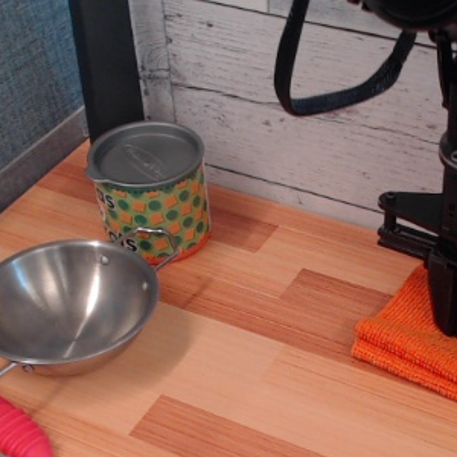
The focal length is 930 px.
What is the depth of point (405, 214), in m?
0.458
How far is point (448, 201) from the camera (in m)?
0.433
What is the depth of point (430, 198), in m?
0.464
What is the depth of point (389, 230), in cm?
47.8
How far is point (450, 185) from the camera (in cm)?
42.6
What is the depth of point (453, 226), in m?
0.442
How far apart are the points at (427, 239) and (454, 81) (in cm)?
9.8
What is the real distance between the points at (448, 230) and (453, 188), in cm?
2.5
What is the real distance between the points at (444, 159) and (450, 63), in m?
0.041
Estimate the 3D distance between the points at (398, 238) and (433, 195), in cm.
2.8
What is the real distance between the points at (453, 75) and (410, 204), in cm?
7.6
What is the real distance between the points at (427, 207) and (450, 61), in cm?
8.3
